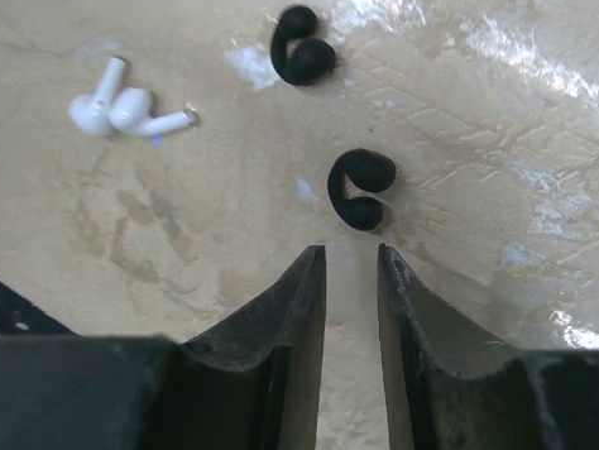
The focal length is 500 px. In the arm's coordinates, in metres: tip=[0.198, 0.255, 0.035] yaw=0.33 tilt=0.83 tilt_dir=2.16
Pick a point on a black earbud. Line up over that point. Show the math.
Black earbud: at (312, 62)
Going straight down, the gripper lands at: (373, 241)
Offset right in the picture ≈ -0.017 m
Offset up in the picture ≈ 0.061 m
Picture right, in the arm's axes = (cos(yaw), sin(yaw)) = (cos(0.33), sin(0.33)) = (0.946, 0.324)
Picture up, in the arm's axes = (-sin(yaw), cos(yaw)) = (-0.324, 0.946)
Move = offset right · picture right + offset up · picture up = -0.017 · (0.946, 0.324) + 0.061 · (-0.324, 0.946) = (-0.036, 0.052) m
New position = tip + move = (0.198, 0.255) + (-0.036, 0.052) = (0.162, 0.307) m
Distance to move = √((-0.036)² + 0.052²) = 0.063 m
Lined up already (within 0.02 m)? 0.063 ≥ 0.02, so no
